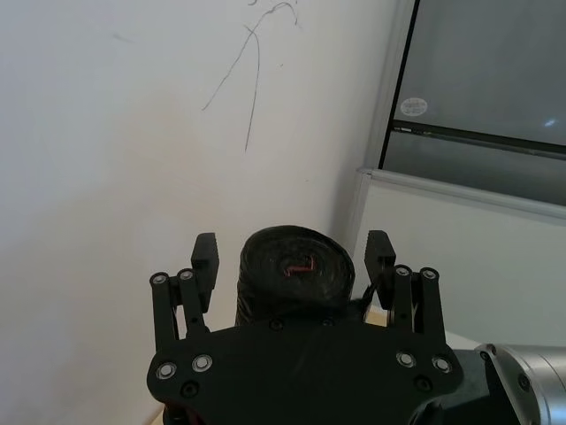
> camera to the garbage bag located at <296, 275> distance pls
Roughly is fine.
15 centimetres
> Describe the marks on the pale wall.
Thin, dark scribbled lines
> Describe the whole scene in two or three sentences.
A black two-fingered gripper is open in front of a dark, rounded roll-like object with a small red mark on its top. Behind it is a pale wall with thin scribbled lines. On the right is a dark glass pane in a light frame, with a white panel below it.
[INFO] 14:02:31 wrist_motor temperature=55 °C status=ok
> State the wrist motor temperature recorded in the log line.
55 °C
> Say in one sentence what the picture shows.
The picture shows an open black robotic gripper facing a dark, roll-shaped object in the corner of a room beside a window.
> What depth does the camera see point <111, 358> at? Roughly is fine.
26 centimetres
